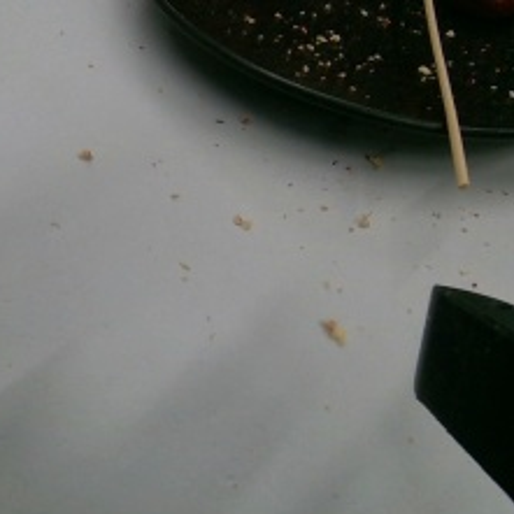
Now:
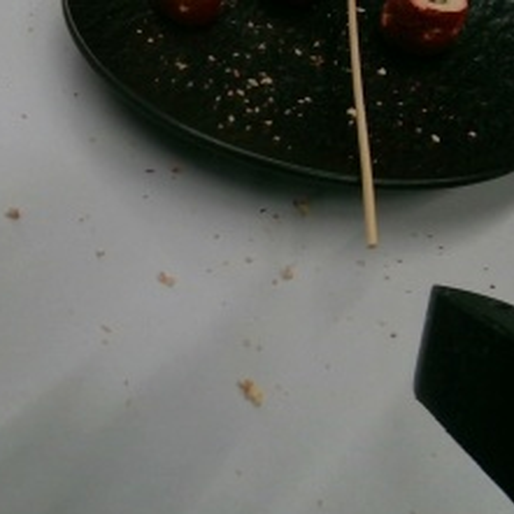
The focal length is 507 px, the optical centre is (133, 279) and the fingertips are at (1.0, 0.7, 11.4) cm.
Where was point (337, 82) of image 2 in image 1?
[404, 43]
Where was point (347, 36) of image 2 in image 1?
out of view
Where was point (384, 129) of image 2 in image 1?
[458, 86]
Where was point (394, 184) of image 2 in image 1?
[478, 132]
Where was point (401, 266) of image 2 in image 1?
[477, 220]
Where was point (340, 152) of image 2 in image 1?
[418, 104]
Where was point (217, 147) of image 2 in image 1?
[294, 90]
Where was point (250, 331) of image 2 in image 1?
[329, 275]
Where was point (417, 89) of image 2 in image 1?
[488, 51]
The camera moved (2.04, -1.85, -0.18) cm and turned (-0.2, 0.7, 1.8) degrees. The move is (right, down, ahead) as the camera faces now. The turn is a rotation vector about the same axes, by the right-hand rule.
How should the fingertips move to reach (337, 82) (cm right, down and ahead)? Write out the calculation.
Same point in image 1: (404, 43)
Lens distortion: small
With the camera's turn undone = (404, 43) rotated by (0.2, -0.7, -1.8) degrees = (389, 34)
Disparity in x = 389 − 337 = 52 px
Pixels from centre = 389 − 133 = 256 px
Depth = (focal length × move right − pixels from centre × move ahead) ÷ disparity = (507 × 2.04 − 256 × (-0.18)) ÷ 52 = (1034.28 − (-46.08)) ÷ 52 = 1080.36 ÷ 52 = 20.8 cm
Right of the camera = (x − centre x) × depth ÷ focal length = (337 − 133) × 20.8 ÷ 507 = 8.4 cm
Down from the camera = (y − centre y) × depth ÷ focal length = (82 − 279) × 20.8 ÷ 507 = -8.1 cm
Offset = (right, down, depth) − fingertips = (8.4, -8.1, 20.8) − (1.0, 0.7, 11.4) = (7.4, -8.8, 9.4) cm
Would closing now pinch that exact spot? no
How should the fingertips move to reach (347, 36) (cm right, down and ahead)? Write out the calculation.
Same point in image 1: out of view, so can't triangulate
Depth by eye ≈ 21.8 cm
Right of the camera ≈ 9.3 cm
Down from the camera ≈ -10.6 cm
Offset = (right, down, depth) − fingertips = (9.3, -10.6, 21.8) − (1.0, 0.7, 11.4) = (8.3, -11.3, 10.4) cm
Would closing now pinch that exact spot? no
